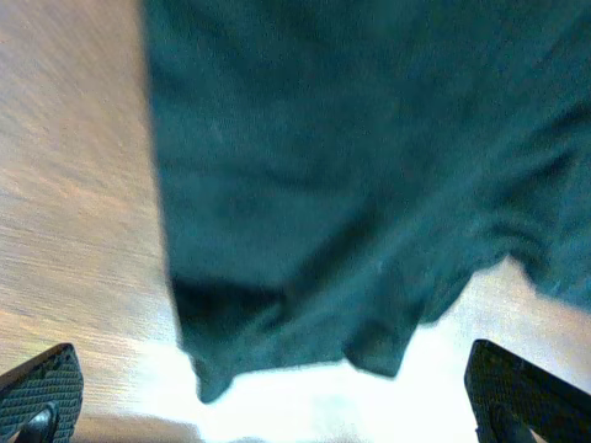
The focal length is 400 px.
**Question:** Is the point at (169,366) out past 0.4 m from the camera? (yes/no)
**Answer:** no

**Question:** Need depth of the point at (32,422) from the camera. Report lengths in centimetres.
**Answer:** 7.7 cm

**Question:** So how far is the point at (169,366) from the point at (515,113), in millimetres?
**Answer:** 172 mm

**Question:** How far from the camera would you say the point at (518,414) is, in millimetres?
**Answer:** 78 mm

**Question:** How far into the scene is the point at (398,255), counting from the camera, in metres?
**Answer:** 0.172 m

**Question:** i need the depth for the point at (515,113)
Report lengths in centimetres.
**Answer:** 14.9 cm

